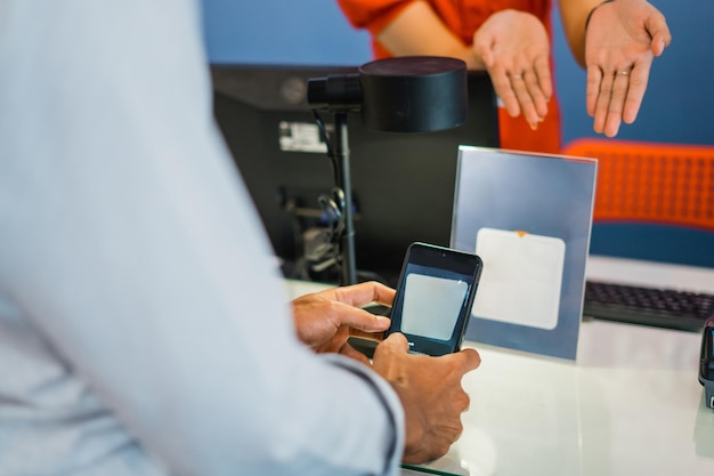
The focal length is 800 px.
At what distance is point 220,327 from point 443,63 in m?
0.66

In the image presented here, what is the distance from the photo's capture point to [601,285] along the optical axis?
137cm

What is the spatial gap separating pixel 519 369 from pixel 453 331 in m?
0.19

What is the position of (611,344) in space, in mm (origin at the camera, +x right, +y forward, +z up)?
(381, 1203, -159)

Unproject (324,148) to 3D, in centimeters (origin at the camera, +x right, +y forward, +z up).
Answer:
(-5, 135, 15)

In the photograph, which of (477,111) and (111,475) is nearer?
(111,475)

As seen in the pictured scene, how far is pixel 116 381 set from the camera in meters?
0.59

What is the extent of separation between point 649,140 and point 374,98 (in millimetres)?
1401

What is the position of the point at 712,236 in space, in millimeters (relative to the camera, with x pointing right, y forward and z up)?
(1017, 2303, 3)

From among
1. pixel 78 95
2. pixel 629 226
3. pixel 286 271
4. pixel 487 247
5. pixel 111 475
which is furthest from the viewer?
pixel 629 226

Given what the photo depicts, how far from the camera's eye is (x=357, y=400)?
686 millimetres

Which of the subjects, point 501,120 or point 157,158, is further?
point 501,120

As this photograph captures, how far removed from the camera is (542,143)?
63.8 inches

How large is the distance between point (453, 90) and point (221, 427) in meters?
0.63

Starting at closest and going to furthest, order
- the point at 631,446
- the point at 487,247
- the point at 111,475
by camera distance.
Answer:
the point at 111,475, the point at 631,446, the point at 487,247

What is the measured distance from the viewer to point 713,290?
1.42 m

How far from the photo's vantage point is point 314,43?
269cm

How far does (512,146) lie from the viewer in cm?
143

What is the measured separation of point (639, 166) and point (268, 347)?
52.5 inches

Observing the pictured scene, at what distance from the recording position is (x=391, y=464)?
722mm

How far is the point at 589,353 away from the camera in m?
1.18

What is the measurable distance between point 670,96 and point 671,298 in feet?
3.39
